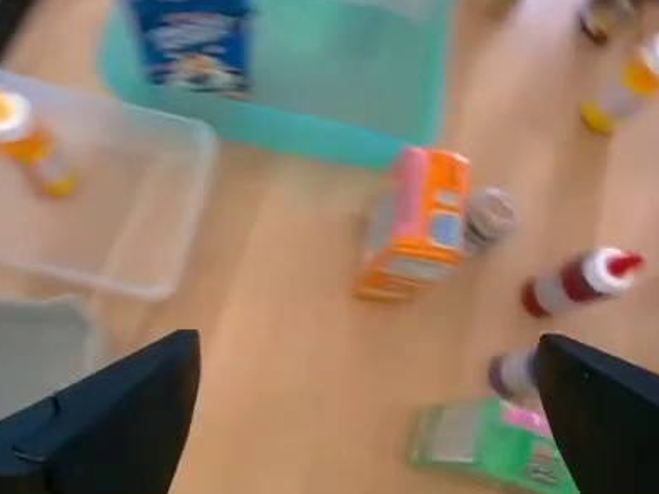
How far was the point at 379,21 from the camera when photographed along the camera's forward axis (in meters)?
0.511

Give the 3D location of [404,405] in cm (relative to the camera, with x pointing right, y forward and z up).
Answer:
(5.6, 40.7, -11.9)

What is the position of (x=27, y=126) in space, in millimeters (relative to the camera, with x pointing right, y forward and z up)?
(-188, 335, 75)

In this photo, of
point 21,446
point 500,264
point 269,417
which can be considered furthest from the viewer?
point 500,264

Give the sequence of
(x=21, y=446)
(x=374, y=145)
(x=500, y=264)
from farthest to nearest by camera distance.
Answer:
(x=500, y=264) > (x=374, y=145) > (x=21, y=446)

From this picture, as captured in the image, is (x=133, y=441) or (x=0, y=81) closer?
(x=133, y=441)

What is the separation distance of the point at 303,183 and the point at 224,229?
7.5cm

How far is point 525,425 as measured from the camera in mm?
291

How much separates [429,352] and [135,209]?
254 mm

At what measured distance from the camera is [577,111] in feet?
1.689

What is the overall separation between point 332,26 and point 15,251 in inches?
12.93

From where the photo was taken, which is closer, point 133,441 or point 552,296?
point 133,441

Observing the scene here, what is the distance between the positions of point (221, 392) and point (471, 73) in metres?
0.359

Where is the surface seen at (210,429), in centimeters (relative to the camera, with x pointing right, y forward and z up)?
(-8.4, 38.0, -12.9)

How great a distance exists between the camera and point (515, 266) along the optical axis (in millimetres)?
457

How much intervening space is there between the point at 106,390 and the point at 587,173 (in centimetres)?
50.3

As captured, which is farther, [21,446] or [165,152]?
[165,152]

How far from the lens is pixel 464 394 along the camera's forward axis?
417 mm

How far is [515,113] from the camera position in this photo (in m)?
0.503

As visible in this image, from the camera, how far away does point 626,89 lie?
461mm

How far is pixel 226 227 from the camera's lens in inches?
16.80

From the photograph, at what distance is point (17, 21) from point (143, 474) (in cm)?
48.7

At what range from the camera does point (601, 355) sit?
94 mm
